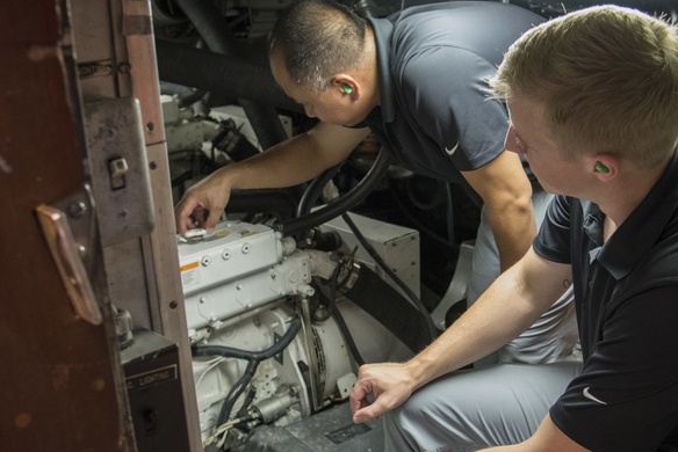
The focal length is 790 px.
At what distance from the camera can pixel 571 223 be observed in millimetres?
1834

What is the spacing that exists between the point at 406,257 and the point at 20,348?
8.10 feet

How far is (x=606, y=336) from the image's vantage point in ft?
4.54

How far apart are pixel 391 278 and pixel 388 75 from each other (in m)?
0.84

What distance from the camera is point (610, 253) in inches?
57.0

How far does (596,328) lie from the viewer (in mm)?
1588

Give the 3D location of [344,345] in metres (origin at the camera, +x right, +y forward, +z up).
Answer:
(0.02, 3.01, -0.45)

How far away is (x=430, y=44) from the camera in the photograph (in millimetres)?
2366

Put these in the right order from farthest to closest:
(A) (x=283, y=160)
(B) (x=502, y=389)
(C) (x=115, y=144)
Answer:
(A) (x=283, y=160)
(B) (x=502, y=389)
(C) (x=115, y=144)

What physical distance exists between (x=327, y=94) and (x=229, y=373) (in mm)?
1016

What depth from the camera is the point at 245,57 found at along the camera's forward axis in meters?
3.31

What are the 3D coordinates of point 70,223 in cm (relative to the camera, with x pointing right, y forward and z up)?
(-22, 69, 0)

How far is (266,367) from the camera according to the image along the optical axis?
2856 mm

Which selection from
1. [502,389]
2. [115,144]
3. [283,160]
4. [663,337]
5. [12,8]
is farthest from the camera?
[283,160]

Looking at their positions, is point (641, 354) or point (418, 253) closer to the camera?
point (641, 354)

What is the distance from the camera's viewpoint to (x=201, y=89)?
3.30 metres

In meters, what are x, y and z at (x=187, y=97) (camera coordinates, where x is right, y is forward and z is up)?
(-0.67, 3.70, 0.58)

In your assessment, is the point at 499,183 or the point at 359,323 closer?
the point at 499,183

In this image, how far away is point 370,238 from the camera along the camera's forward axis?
121 inches

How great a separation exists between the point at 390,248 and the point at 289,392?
0.66 meters

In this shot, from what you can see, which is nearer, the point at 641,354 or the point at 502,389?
the point at 641,354

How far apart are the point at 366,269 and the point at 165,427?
1864 millimetres

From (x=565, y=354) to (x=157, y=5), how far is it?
278cm
